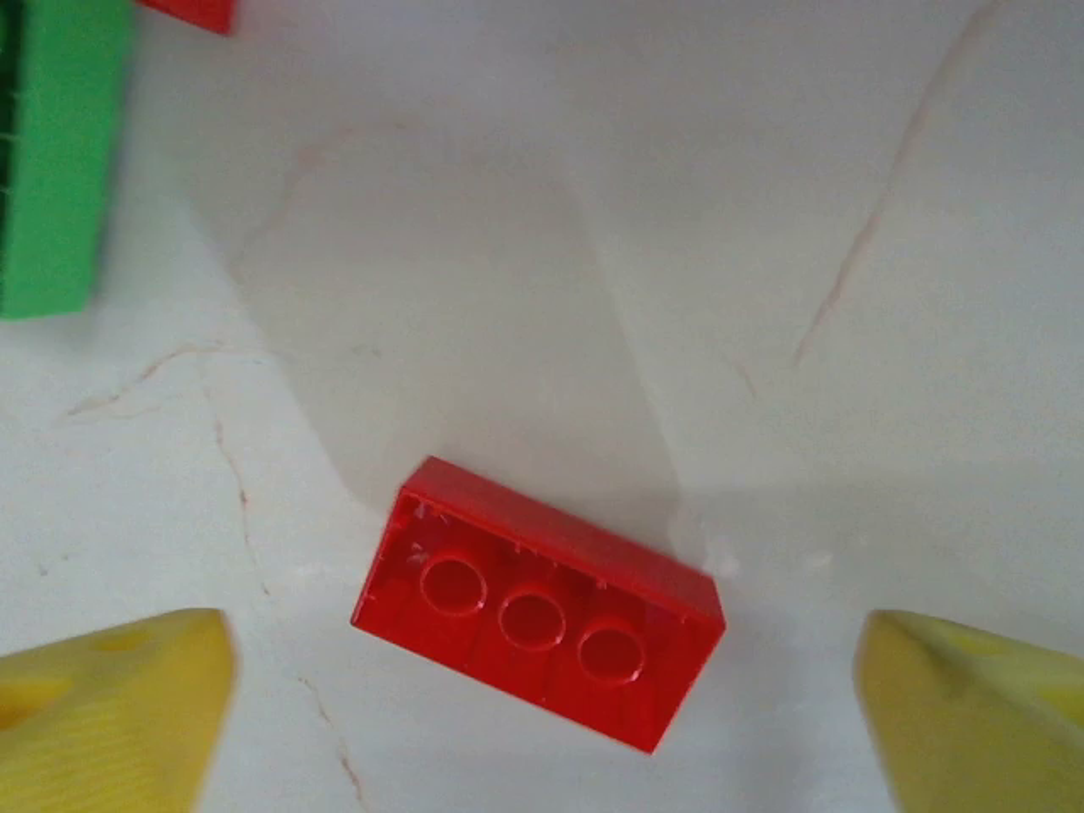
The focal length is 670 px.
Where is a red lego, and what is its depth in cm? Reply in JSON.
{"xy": [492, 583], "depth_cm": 13.1}
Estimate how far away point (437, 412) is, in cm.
13.9
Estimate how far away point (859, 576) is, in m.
0.136
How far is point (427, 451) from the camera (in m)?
0.141
